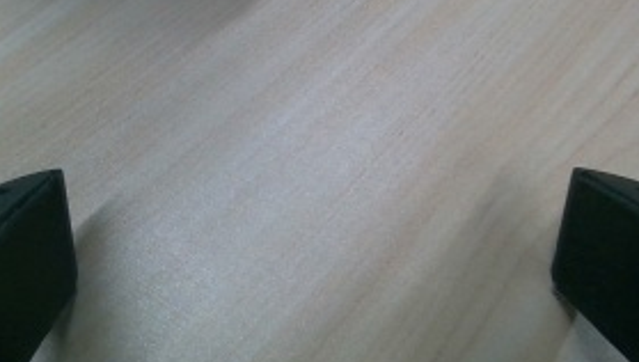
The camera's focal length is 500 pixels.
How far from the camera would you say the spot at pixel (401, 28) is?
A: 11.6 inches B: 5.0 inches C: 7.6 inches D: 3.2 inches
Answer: B: 5.0 inches
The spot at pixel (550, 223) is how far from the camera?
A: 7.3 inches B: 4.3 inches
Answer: B: 4.3 inches
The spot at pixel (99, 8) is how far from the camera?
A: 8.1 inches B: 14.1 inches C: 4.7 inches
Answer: C: 4.7 inches
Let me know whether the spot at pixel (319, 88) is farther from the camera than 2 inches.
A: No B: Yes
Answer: B: Yes
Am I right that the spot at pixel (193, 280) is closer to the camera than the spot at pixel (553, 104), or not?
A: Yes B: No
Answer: A: Yes
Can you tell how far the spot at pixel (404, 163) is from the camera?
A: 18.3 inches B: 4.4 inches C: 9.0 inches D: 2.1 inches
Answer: B: 4.4 inches
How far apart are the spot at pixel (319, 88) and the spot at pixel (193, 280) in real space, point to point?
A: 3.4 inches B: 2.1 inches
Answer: B: 2.1 inches
